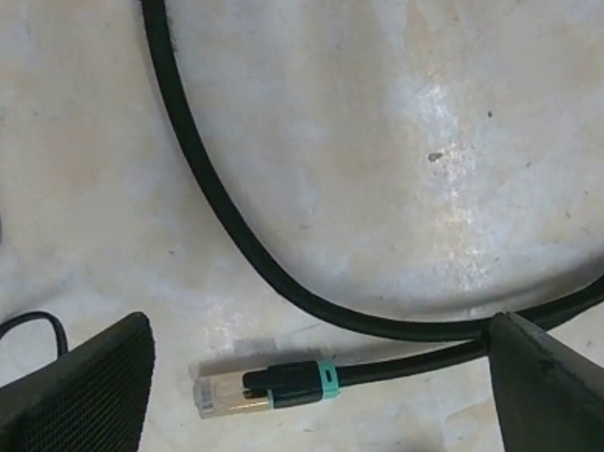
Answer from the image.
<question>Which sits further from the lens, the point at (496, 363) or the point at (213, 193)?</question>
<answer>the point at (213, 193)</answer>
<question>Which sits further from the lens, the point at (110, 101) or the point at (337, 330)?</question>
<answer>the point at (337, 330)</answer>
<question>How far back from the lens is the point at (550, 101)? Answer in inches.</question>
<answer>8.3 inches</answer>
<question>Estimate how far from the lens the point at (315, 131) is. Answer in inches.</question>
<answer>7.8 inches</answer>
<question>For the log: distance between the point at (19, 198) and the point at (337, 330)? Answer in inches.</question>
<answer>4.0 inches</answer>
<question>the depth at the point at (19, 198)? Answer in inches.</question>
<answer>7.3 inches</answer>
